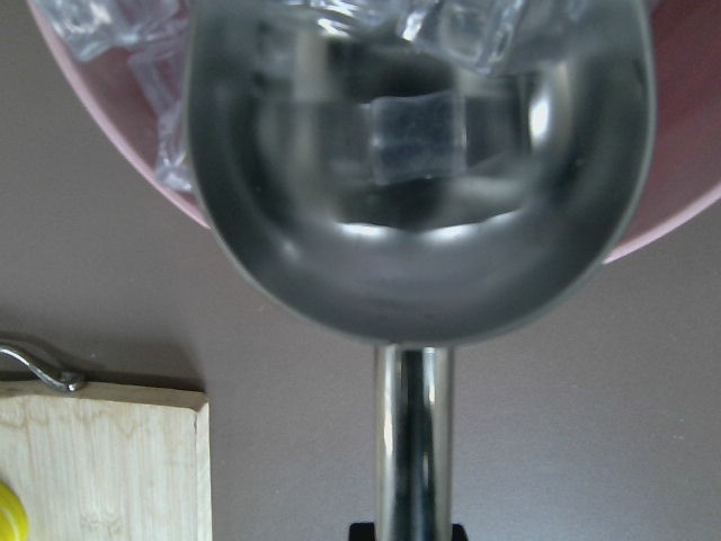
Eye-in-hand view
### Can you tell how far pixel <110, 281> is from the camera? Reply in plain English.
The depth is 24.5 cm.

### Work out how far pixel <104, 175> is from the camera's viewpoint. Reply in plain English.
Pixel <104, 175> sits about 23.1 cm away.

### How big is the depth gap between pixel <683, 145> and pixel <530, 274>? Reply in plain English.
My estimate is 2.1 cm.

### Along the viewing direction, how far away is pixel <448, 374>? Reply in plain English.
It's roughly 11.3 cm from the lens.

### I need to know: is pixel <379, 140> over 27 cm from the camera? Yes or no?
no

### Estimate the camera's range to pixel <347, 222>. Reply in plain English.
12.1 cm, roughly.

